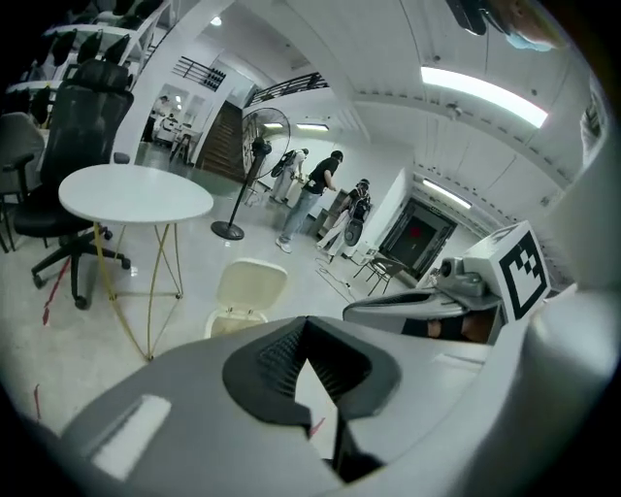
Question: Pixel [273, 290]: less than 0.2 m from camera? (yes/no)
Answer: no

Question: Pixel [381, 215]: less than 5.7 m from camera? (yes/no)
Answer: yes

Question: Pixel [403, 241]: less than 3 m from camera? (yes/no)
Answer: no

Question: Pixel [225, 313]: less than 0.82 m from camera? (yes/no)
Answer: yes

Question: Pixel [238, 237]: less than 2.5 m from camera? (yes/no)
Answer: yes

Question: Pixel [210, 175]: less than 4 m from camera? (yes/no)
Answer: yes

